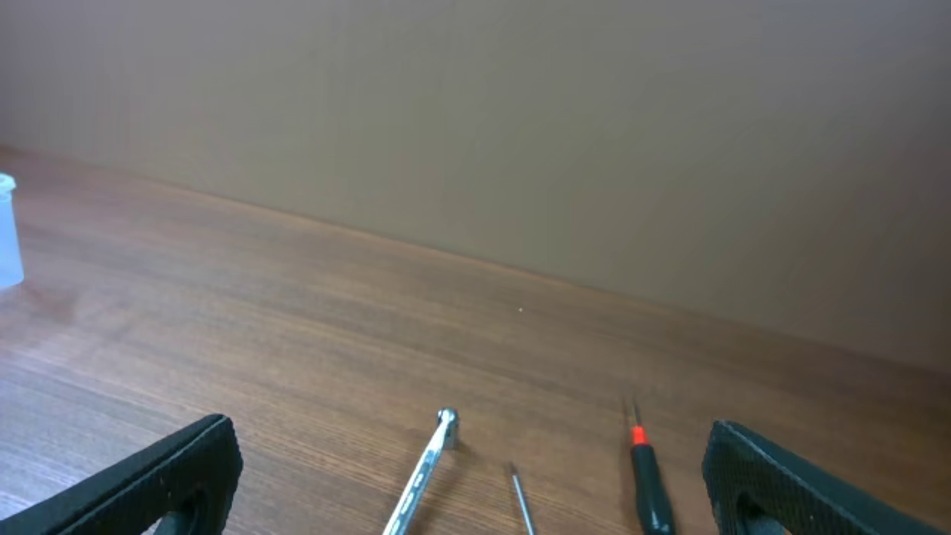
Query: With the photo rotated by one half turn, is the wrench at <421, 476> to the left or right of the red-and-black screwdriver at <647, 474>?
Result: right
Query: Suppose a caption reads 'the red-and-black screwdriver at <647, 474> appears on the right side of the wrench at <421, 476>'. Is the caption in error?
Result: no
